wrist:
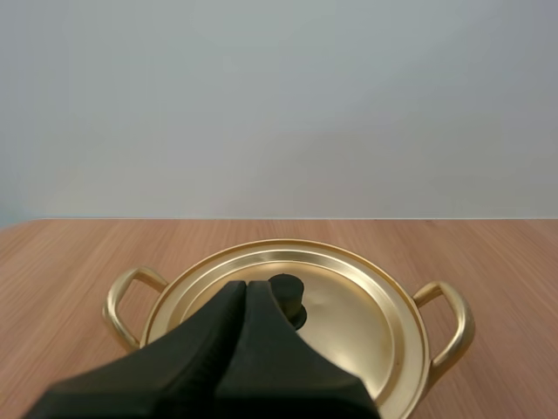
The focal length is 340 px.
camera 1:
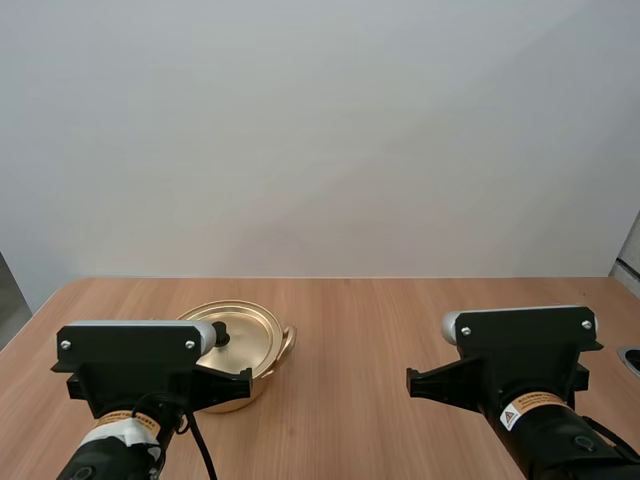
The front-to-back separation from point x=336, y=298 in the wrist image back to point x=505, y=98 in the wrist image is 0.137 metres.
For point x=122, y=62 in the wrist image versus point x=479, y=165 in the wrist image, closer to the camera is point x=122, y=62 in the wrist image.
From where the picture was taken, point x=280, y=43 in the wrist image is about 0.341 metres away.
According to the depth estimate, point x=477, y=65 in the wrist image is 0.355 metres from the camera.
